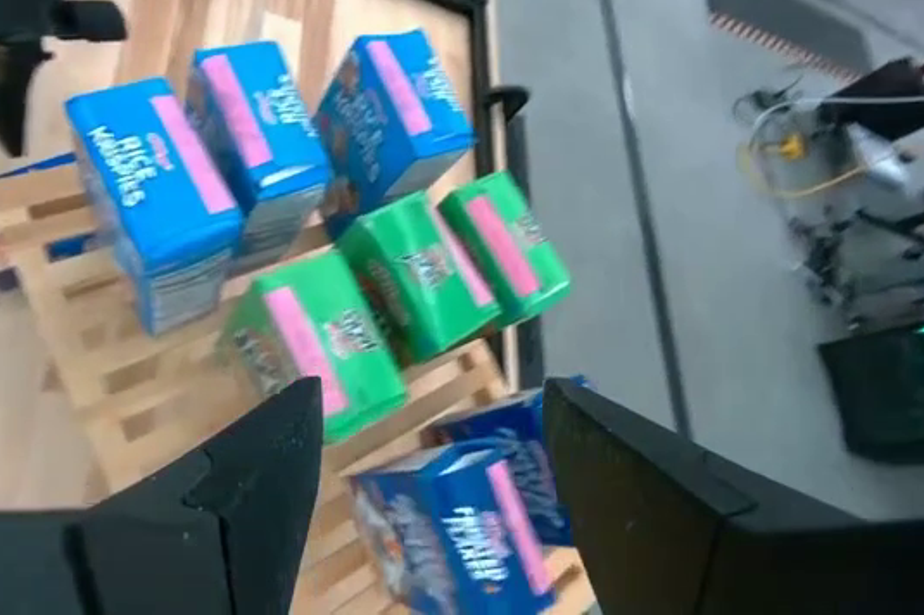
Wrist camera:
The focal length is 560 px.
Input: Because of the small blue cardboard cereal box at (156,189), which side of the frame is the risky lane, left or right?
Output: Left.
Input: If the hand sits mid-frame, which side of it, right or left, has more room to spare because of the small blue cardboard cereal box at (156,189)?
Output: Right.
